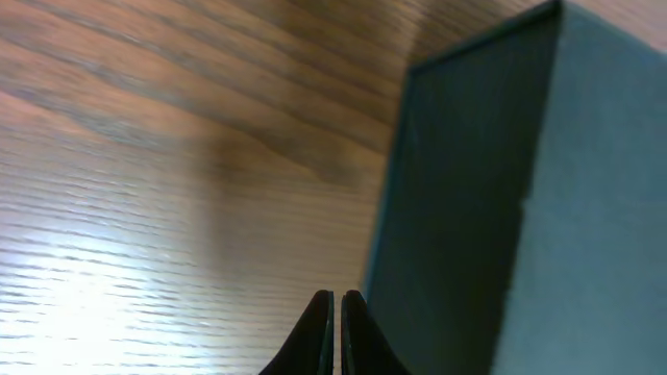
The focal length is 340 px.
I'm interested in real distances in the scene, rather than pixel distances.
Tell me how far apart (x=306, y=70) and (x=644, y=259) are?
14.6 centimetres

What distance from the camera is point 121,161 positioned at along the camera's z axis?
127 mm

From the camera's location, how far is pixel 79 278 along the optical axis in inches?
4.93

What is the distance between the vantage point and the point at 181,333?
0.141 metres

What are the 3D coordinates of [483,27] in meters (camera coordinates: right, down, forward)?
(0.081, -0.089, 0.186)

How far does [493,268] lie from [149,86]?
136 millimetres

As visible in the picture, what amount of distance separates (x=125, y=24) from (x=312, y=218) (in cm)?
10.6

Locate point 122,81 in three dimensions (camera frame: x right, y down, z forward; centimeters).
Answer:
(-8.0, -3.9, 12.5)

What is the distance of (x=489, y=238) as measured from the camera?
0.103 metres

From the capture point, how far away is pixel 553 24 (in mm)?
97

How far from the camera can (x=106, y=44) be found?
122 mm

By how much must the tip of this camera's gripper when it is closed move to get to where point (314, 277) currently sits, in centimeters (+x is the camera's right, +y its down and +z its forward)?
(-0.9, 0.9, 6.5)

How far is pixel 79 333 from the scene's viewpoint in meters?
0.127

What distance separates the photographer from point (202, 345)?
14.4 centimetres

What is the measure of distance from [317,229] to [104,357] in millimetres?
98

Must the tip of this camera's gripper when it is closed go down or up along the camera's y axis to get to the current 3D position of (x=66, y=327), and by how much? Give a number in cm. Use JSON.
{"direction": "down", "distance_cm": 1.9}

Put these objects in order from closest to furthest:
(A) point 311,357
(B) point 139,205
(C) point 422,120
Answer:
(A) point 311,357
(B) point 139,205
(C) point 422,120

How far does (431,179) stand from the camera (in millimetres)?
137

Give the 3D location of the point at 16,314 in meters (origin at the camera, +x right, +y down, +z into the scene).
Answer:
(-0.114, 0.045, 0.119)

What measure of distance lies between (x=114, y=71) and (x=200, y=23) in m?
0.037

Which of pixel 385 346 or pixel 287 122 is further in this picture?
pixel 287 122

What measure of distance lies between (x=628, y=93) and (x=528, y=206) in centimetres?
5.2

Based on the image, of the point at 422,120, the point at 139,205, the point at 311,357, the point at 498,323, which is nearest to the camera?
the point at 311,357

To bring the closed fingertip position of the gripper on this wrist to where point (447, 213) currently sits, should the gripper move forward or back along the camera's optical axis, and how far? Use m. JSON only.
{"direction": "forward", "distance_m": 0.028}

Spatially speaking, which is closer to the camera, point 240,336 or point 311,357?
point 311,357

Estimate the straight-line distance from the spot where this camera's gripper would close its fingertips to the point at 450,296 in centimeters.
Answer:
4.3

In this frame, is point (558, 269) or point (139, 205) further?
point (139, 205)
